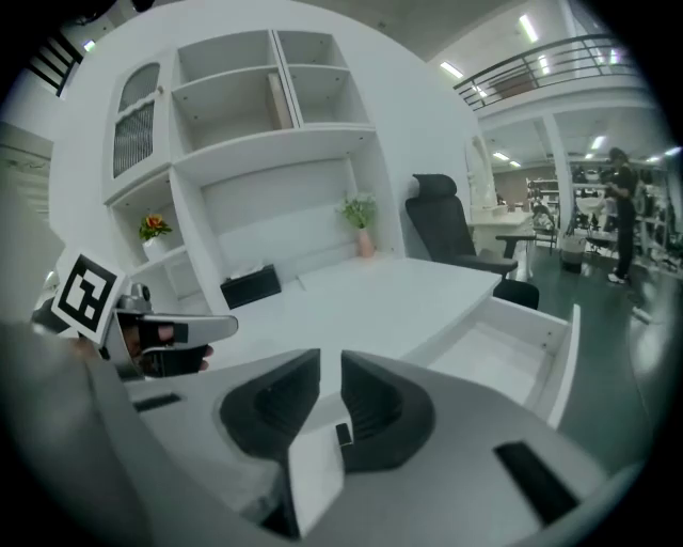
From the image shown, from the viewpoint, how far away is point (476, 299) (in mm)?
255

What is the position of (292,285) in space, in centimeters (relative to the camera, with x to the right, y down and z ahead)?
(-16.9, 4.7, 63.0)

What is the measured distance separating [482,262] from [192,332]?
73.6cm

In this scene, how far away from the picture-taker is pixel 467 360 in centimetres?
26.1

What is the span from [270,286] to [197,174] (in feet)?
1.602

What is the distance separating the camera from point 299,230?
706 millimetres

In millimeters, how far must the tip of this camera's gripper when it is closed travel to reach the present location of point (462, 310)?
274

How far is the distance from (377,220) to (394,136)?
0.617 m

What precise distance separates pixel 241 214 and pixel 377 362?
734 mm

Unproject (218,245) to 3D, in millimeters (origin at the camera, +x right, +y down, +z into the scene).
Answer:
(-496, -123, 592)

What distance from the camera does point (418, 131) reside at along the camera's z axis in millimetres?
825

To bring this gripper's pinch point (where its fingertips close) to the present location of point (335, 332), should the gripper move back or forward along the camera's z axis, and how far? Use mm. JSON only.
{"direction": "forward", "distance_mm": 185}

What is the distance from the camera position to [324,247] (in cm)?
75.8

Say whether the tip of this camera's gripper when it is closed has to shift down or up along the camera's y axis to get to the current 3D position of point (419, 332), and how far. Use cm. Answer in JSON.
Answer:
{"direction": "down", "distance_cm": 4.1}

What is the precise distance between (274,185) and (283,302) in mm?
506

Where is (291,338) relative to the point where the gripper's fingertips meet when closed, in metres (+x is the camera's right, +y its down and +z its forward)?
(-0.080, 0.075, 0.198)

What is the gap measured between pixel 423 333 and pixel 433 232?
2.609ft

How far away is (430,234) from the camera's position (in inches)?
31.73

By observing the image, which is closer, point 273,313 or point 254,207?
point 273,313

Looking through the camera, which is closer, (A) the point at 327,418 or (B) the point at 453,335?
(A) the point at 327,418

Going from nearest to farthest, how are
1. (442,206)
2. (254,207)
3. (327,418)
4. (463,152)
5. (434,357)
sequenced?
(327,418) < (434,357) < (254,207) < (442,206) < (463,152)

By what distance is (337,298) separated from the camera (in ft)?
1.402

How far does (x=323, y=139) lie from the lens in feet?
1.592

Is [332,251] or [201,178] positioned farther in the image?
[332,251]

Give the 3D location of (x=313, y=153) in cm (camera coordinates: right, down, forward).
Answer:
(-9.1, -50.4, 57.9)

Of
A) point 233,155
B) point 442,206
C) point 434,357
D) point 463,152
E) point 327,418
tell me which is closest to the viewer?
point 327,418

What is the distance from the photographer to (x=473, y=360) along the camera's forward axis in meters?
0.256
